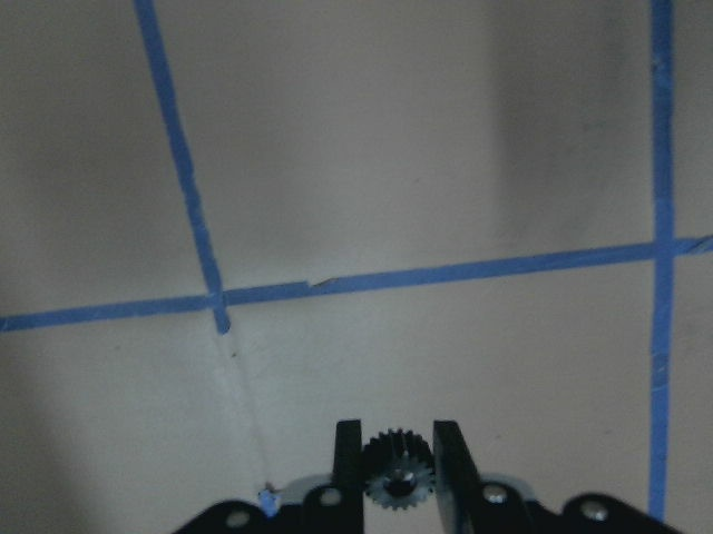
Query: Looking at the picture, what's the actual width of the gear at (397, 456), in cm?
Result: 1.8 centimeters
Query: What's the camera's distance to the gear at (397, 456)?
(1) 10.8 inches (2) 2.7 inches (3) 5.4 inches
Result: 3
